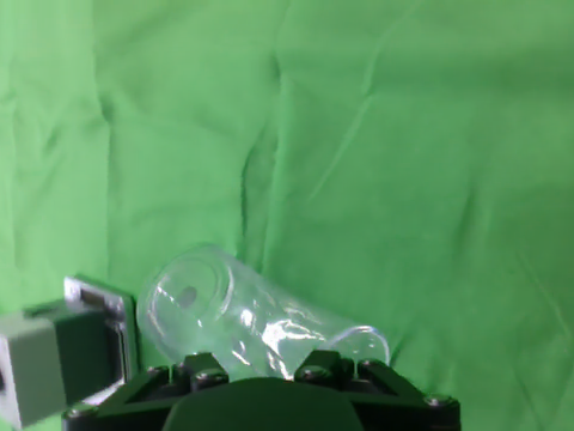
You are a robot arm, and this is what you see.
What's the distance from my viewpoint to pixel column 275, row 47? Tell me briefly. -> 293 millimeters or so.
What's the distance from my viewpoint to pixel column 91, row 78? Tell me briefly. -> 391 millimeters or so.
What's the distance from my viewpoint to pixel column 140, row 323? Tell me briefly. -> 408 millimeters or so.
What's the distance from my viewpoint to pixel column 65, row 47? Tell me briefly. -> 400 millimeters or so.
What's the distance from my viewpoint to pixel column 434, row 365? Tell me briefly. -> 283 millimeters or so.
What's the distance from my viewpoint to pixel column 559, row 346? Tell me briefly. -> 244 millimeters or so.
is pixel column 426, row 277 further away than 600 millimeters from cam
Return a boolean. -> False
